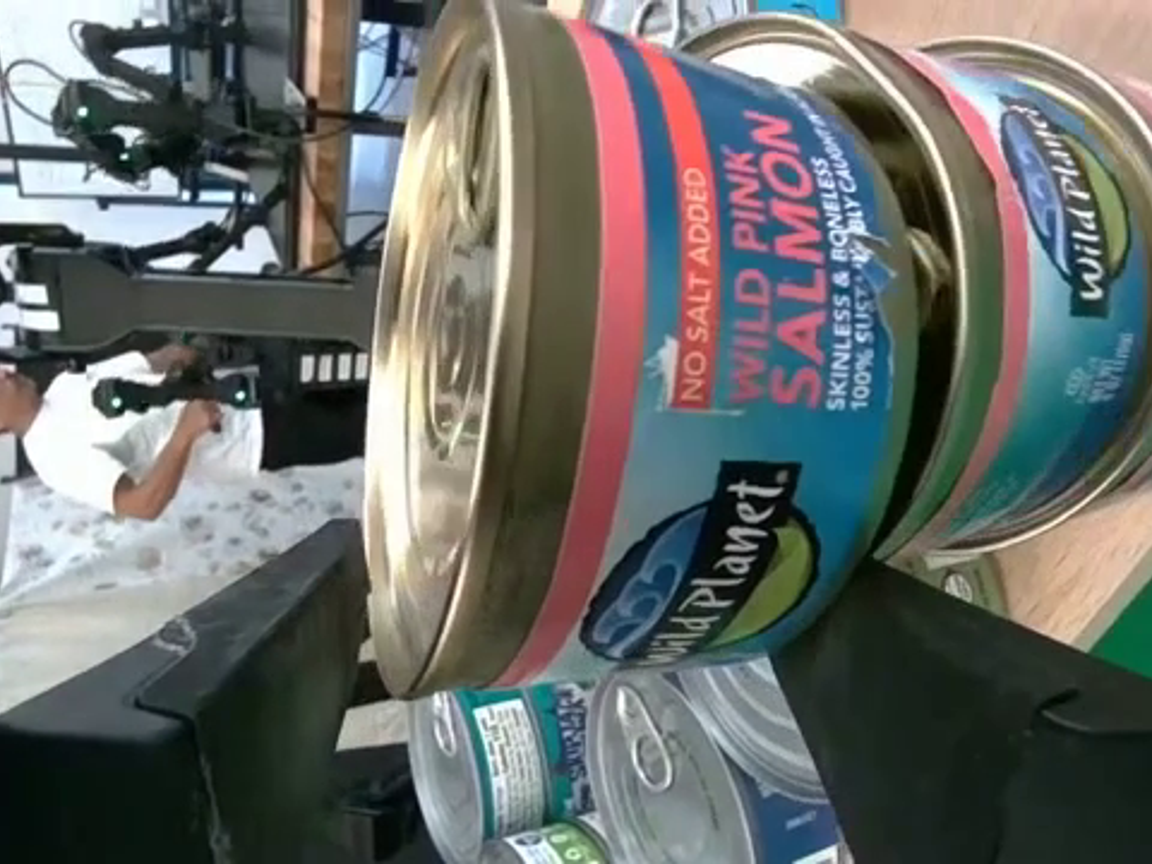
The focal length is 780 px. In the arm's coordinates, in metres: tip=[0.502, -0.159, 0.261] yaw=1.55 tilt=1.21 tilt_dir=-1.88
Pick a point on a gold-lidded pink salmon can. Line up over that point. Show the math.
Gold-lidded pink salmon can: at (704, 361)
Where the gripper would land: (1095, 505)
Offset right in the picture ≈ 0.037 m, ignoring height (the point only appears left of the landing spot because of the viewpoint)
Offset up in the picture ≈ 0.028 m
Picture right, in the arm's axes = (cos(yaw), sin(yaw)) = (cos(1.55), sin(1.55)) = (0.021, 1.000)
Picture up, in the arm's axes = (-sin(yaw), cos(yaw)) = (-1.000, 0.021)
Move = offset right · picture right + offset up · picture up = 0.037 · (0.021, 1.000) + 0.028 · (-1.000, 0.021) = (-0.027, 0.038) m
Target = tip + move = (0.502, -0.159) + (-0.027, 0.038) = (0.475, -0.121) m
Length of the move = √((-0.027)² + 0.038²) = 0.047 m
Lined up to begin with (within 0.02 m)? 0.047 ≥ 0.02, so no
